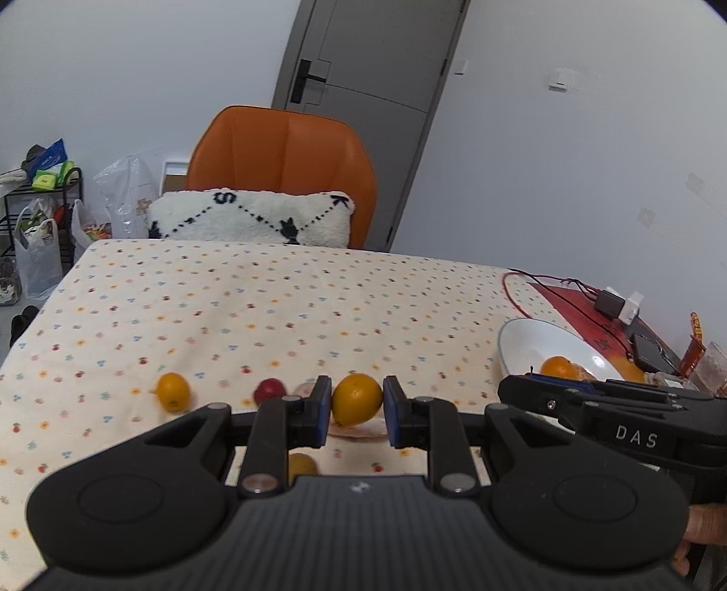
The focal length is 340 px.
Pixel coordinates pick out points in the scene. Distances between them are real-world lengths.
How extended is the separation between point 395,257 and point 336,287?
0.16m

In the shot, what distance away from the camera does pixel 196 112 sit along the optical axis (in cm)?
132.5

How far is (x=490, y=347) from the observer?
372 millimetres

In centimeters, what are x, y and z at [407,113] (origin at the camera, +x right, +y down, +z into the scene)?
(27.2, -105.6, 165.3)

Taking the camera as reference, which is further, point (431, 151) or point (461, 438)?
point (431, 151)

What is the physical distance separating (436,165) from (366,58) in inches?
27.59

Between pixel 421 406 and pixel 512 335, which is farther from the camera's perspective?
pixel 512 335

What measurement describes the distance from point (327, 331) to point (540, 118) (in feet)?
4.17

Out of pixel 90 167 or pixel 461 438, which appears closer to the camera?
pixel 461 438

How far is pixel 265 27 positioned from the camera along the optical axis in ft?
3.84

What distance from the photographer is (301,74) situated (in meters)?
1.37

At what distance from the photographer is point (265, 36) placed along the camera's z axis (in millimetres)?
1201

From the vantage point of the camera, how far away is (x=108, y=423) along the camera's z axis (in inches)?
6.66

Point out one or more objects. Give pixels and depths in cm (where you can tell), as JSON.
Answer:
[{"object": "white cushion", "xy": [255, 218], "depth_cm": 67.7}, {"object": "orange chair", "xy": [282, 150], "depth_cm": 78.3}, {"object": "dotted tablecloth", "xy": [272, 309], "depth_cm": 32.4}, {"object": "small orange citrus fruit", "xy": [357, 399], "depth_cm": 13.2}, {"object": "plate", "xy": [536, 345], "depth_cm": 36.6}, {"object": "small red fruit", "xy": [268, 390]}]

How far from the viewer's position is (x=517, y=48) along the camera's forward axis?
1.06 m

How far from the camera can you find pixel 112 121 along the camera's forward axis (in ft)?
3.83

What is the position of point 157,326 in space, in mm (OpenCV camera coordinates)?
(-176, 20, 259)

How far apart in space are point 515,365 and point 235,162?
0.72 meters
